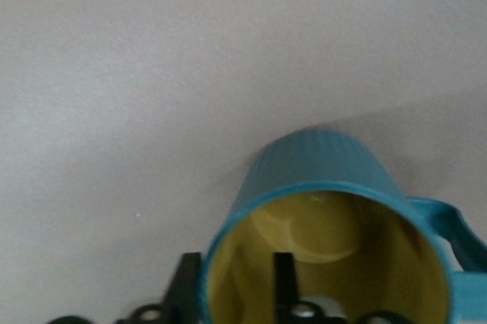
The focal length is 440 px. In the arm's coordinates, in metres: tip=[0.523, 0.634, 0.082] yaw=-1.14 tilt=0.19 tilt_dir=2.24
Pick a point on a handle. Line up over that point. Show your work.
Handle: at (482, 284)
Where the gripper would land: (236, 276)
Error right in the image ≈ 0.086 m
Error up in the image ≈ 0.003 m
Image right, in the arm's axes = (cos(yaw), sin(yaw)) = (cos(-1.14), sin(-1.14)) = (0.418, -0.909)
Image up, in the arm's axes = (-sin(yaw), cos(yaw)) = (0.909, 0.418)
Move = error right × image right + error up × image up = 0.086 × (0.418, -0.909) + 0.003 × (0.909, 0.418) = (0.039, -0.077) m
New position = tip + move = (0.523, 0.634) + (0.039, -0.077) = (0.562, 0.557) m
Distance to move = √(0.039² + (-0.077)²) = 0.086 m
Lined up before the move (within 0.02 m)? 0.086 ≥ 0.02, so no
